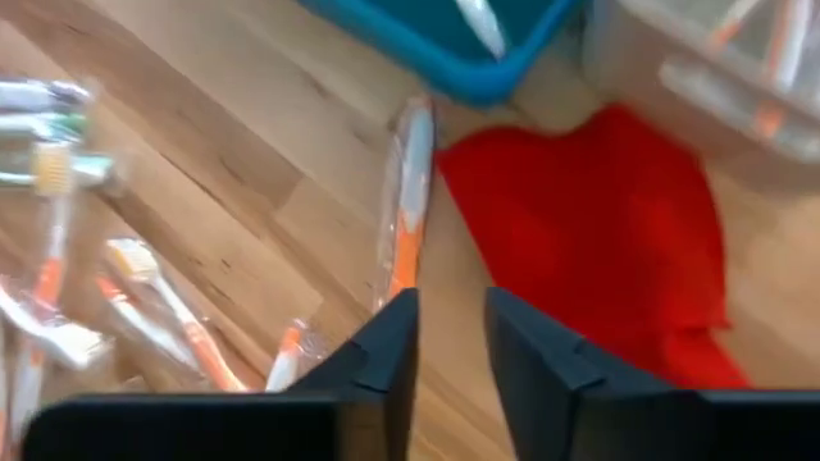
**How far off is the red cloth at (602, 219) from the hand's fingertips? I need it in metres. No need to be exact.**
Around 0.09 metres

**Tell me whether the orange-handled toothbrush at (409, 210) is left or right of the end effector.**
Left

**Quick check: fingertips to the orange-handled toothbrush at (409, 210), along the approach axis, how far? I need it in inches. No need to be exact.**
Around 4 inches

